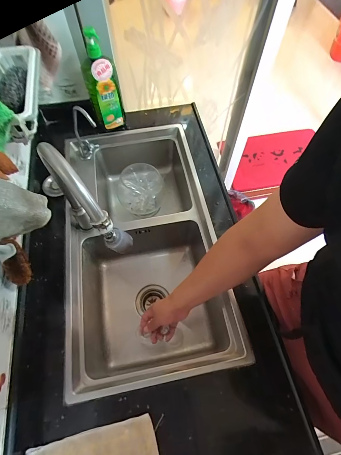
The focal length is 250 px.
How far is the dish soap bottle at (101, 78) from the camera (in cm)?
72.7
